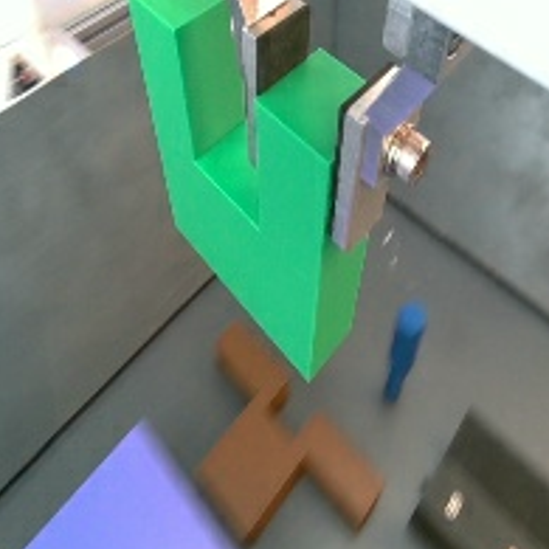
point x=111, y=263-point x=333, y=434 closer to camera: point x=333, y=434
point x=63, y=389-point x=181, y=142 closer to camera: point x=181, y=142
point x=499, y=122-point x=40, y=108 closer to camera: point x=40, y=108
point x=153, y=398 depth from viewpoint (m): 0.433
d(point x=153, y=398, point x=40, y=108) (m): 0.225
